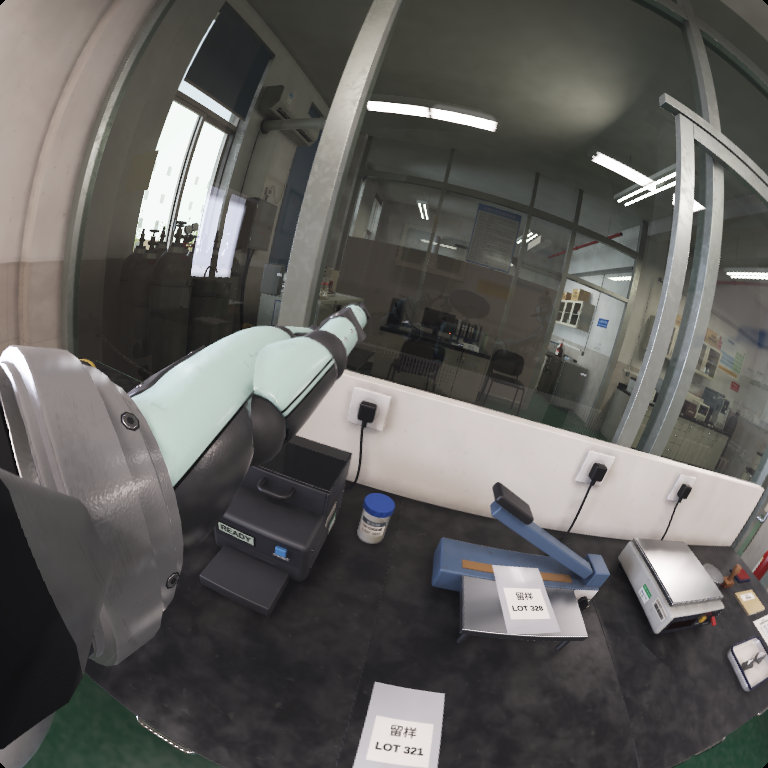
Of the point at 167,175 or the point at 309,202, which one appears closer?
the point at 309,202

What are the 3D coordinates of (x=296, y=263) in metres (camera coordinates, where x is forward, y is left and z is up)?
(0.811, 0.235, 0.323)

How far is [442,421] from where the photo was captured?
2.246 ft

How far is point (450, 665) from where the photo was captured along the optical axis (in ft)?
1.136

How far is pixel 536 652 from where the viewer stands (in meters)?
0.367

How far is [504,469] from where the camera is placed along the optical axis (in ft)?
2.262

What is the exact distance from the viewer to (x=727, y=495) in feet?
1.918

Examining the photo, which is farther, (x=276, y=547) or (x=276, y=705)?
(x=276, y=547)

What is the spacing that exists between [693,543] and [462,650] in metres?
0.976

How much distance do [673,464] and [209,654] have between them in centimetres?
106.8

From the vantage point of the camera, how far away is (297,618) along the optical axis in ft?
1.260

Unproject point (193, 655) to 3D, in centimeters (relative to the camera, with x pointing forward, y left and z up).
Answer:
(26.7, 25.0, -35.6)

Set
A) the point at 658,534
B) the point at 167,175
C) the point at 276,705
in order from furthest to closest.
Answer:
the point at 167,175 → the point at 658,534 → the point at 276,705

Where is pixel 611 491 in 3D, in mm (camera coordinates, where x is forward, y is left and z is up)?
(657, -580, -274)

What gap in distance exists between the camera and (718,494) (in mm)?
592

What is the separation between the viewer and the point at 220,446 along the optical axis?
0.212 ft

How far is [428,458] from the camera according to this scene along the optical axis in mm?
713

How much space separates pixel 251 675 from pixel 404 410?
568 millimetres

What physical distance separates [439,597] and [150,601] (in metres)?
0.574

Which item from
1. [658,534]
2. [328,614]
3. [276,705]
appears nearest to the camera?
[276,705]

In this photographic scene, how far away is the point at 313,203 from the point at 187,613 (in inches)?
36.37

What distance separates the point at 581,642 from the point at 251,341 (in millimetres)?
686

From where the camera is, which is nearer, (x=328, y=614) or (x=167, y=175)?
(x=328, y=614)
